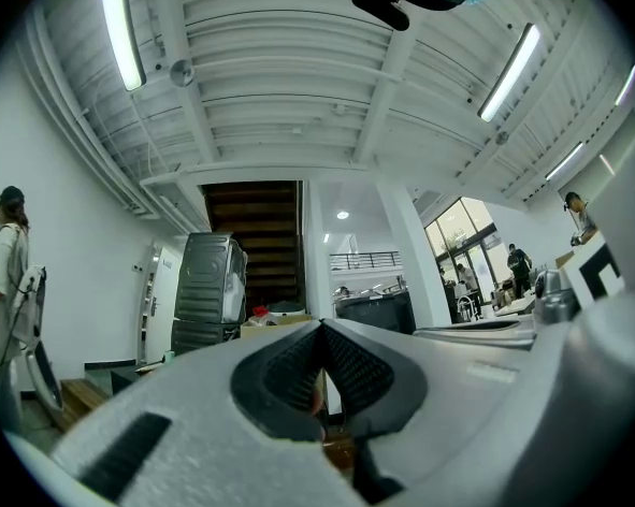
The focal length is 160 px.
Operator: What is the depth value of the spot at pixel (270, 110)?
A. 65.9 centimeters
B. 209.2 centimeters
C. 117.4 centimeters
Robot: C
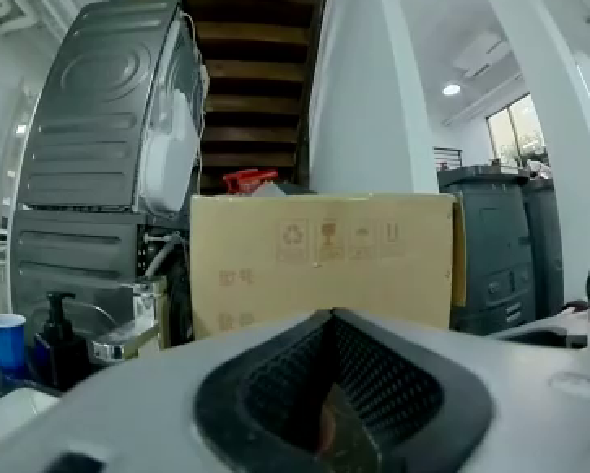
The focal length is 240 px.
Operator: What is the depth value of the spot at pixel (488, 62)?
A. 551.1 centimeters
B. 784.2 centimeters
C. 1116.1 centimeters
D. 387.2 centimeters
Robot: D
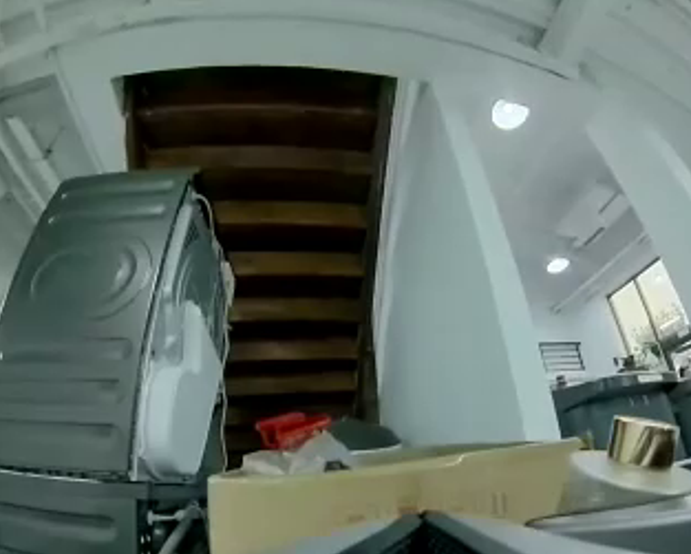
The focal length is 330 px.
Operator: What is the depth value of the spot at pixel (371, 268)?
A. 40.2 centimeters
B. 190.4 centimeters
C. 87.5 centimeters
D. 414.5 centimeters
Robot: B
